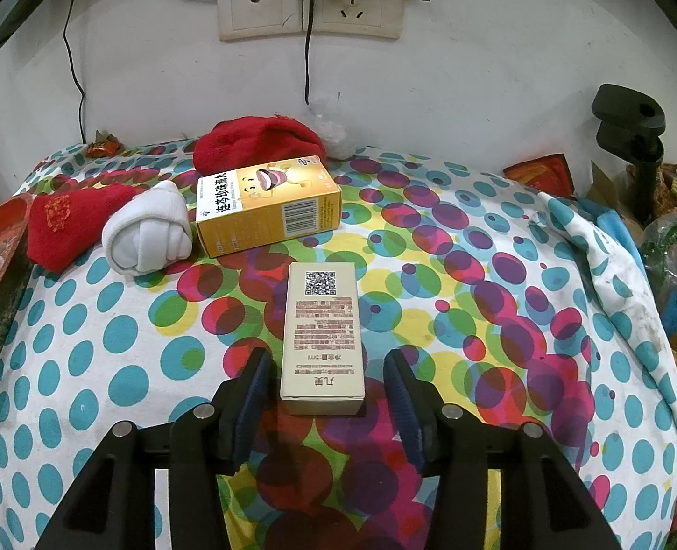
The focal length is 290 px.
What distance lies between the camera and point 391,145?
0.263m

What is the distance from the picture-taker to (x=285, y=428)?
0.104m

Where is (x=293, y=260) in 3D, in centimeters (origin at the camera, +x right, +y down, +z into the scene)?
(-2.6, -0.8, 16.3)

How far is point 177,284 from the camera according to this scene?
0.148 metres

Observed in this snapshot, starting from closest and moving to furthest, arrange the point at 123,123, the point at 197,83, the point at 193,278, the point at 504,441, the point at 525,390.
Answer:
the point at 504,441
the point at 525,390
the point at 193,278
the point at 197,83
the point at 123,123

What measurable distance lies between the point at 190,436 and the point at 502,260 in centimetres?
19.4

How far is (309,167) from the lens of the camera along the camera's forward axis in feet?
0.578

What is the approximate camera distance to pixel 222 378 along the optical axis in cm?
11.6

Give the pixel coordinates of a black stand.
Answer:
(631, 130)

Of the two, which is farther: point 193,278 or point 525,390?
point 193,278

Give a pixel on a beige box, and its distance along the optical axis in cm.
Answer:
(322,335), 10.1 cm

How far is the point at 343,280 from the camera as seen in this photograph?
11.8cm

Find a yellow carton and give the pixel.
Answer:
(269, 204)

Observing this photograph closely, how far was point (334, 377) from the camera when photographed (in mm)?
91

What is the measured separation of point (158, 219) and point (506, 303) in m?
0.202

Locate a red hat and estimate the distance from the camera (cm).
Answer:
(257,141), 17.7 cm

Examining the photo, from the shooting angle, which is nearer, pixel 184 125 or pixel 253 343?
pixel 253 343

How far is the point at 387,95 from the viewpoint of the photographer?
0.225 m

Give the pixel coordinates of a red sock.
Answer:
(71, 221)

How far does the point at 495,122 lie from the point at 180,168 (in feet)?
1.010

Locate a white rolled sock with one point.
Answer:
(147, 231)

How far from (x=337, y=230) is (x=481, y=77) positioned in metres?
0.198

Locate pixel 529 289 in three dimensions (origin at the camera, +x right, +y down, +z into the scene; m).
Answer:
(0.125, 0.008, 0.157)
